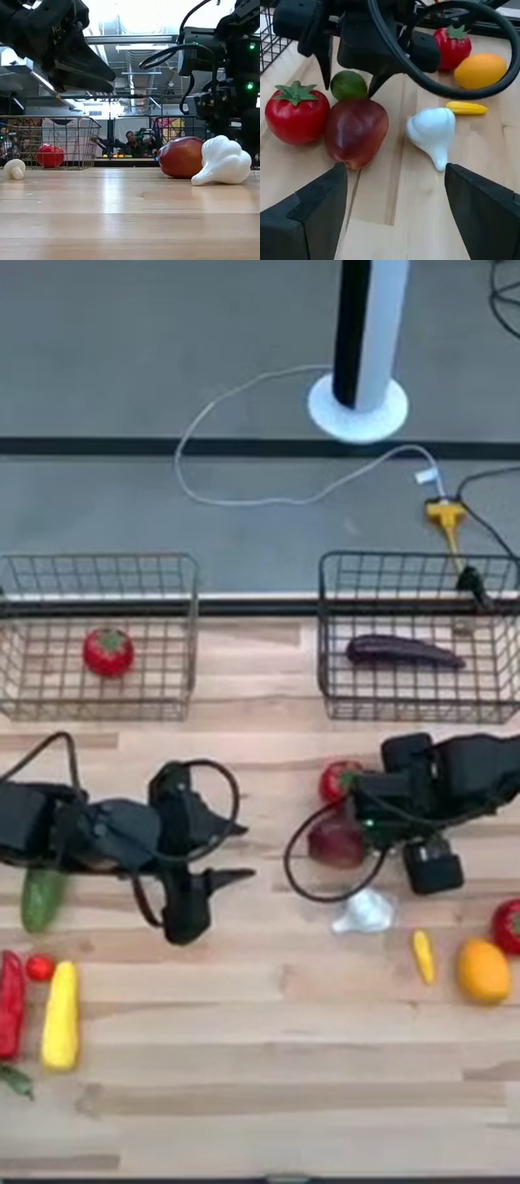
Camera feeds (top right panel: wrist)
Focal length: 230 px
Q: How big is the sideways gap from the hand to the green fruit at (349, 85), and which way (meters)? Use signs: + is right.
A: -0.05
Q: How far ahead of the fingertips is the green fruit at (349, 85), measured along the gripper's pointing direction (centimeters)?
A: 21
